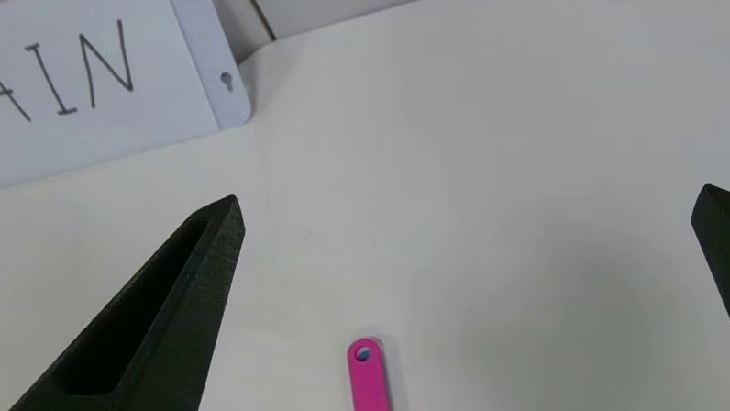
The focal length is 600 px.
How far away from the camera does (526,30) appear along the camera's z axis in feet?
1.422

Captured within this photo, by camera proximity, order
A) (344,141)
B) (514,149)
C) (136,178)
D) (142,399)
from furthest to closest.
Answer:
(136,178)
(344,141)
(514,149)
(142,399)

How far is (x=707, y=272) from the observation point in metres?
0.323

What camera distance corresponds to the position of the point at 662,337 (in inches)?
12.36

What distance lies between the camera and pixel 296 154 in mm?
434

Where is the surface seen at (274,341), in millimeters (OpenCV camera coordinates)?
(-55, 85, 373)

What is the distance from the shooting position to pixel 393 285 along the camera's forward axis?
0.370m

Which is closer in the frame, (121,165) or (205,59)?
(205,59)

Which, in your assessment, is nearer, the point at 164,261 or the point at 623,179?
the point at 164,261

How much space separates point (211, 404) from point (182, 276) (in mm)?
291

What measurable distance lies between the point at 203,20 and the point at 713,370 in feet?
1.276

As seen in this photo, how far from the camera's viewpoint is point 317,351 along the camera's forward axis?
1.190 feet

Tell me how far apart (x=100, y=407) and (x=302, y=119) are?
0.380m

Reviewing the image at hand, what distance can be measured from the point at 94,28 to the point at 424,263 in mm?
279

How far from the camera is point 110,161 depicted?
475mm

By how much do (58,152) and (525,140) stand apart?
0.345m

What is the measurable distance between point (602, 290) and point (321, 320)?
171mm

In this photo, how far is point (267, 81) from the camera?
47.3cm

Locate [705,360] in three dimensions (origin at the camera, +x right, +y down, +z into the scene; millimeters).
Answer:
(185, 84, 303)

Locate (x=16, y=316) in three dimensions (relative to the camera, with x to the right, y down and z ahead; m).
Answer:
(-0.239, 0.077, 0.432)

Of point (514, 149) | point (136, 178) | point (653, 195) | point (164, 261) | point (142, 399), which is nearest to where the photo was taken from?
point (142, 399)

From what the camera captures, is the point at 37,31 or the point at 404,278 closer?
the point at 404,278

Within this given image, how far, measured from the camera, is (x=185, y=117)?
458 mm
